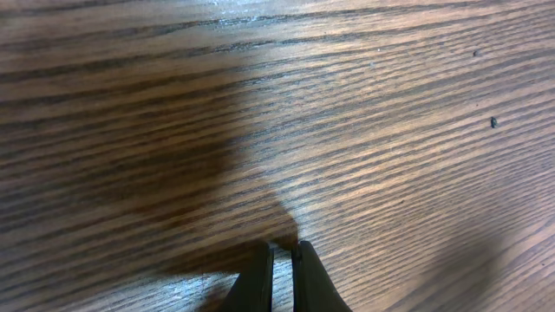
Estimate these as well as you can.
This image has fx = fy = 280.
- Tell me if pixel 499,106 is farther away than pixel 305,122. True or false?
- true
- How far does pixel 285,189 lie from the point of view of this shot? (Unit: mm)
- 90mm
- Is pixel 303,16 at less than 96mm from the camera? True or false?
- true
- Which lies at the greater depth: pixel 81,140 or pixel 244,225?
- pixel 244,225
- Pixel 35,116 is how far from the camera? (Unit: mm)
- 63mm
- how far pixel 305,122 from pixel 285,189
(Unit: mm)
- 22mm
